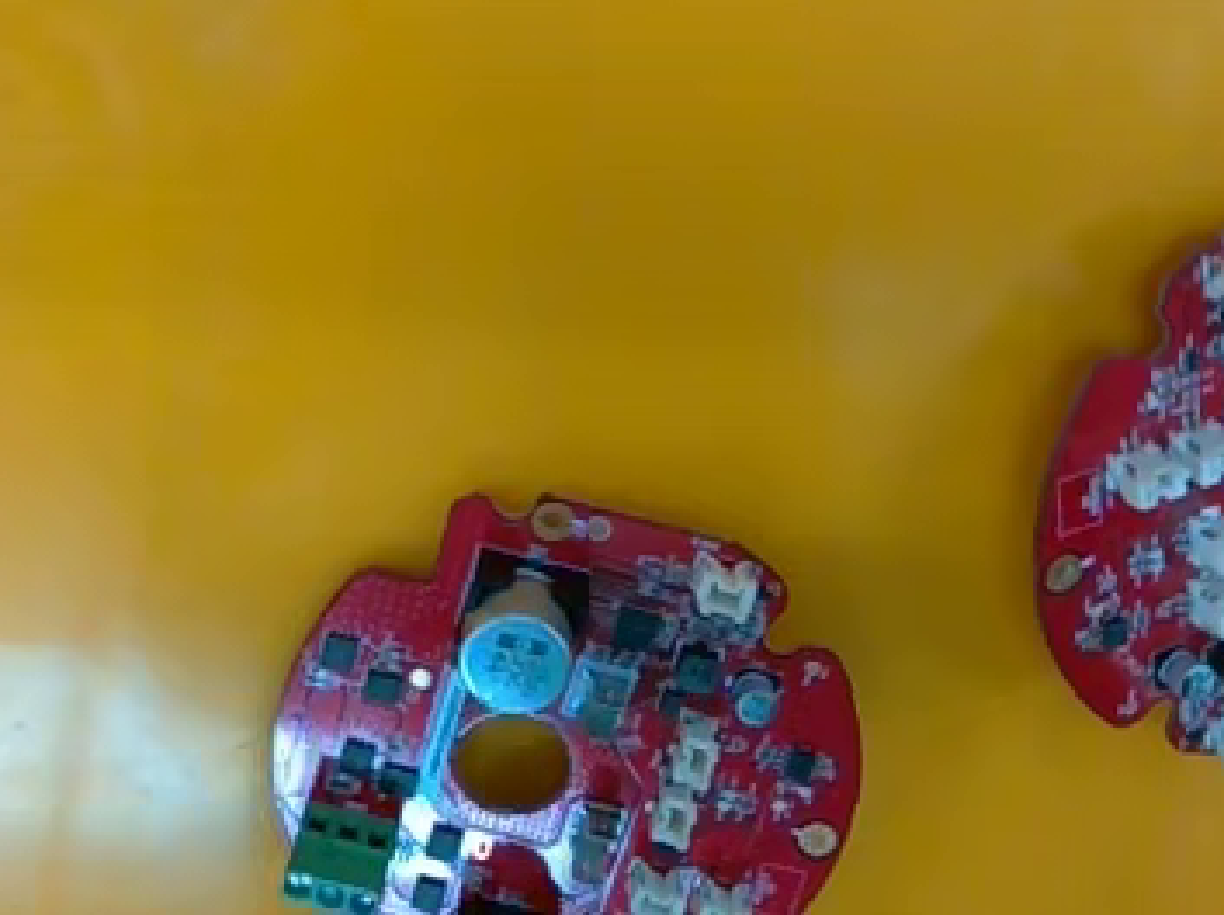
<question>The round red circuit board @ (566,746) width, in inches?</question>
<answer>3.6in</answer>
